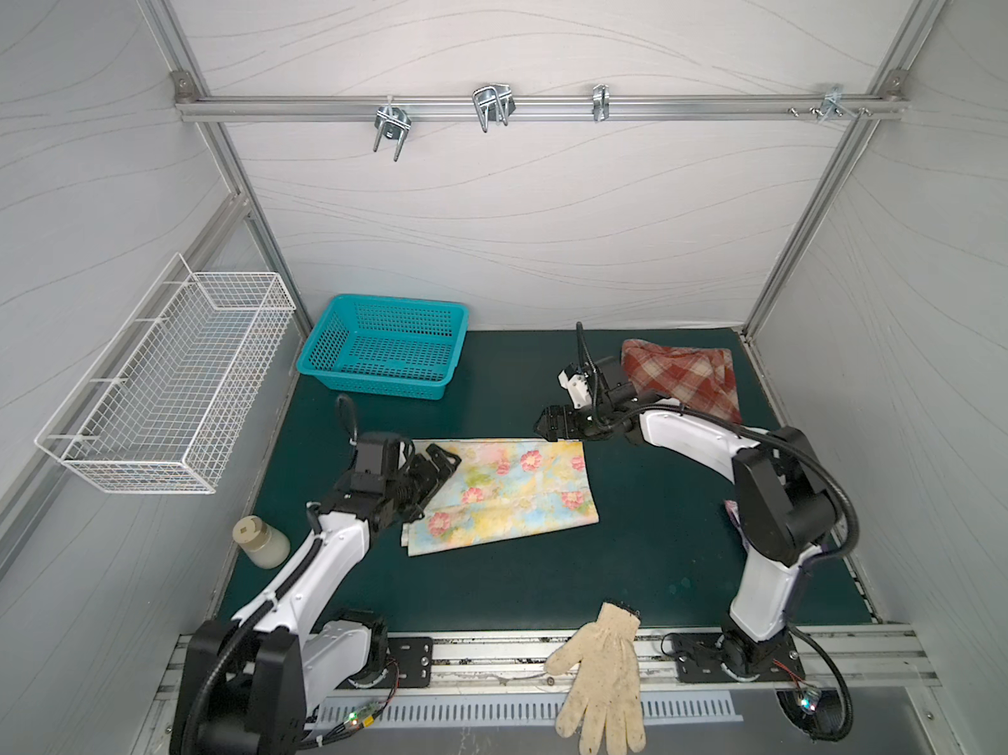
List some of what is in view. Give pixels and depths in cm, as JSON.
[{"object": "beige knitted glove", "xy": [603, 698], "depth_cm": 71.9}, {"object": "teal plastic basket", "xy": [381, 346], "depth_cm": 120.5}]
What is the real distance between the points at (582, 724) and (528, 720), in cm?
8.1
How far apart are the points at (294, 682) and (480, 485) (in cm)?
54.1
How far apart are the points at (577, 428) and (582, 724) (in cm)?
45.5
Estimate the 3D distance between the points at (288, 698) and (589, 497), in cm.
62.5
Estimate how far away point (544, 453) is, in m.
0.98
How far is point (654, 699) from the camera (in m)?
0.73
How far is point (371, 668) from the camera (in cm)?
68.2
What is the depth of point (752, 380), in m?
1.15
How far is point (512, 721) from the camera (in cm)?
70.6
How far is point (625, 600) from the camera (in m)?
0.80
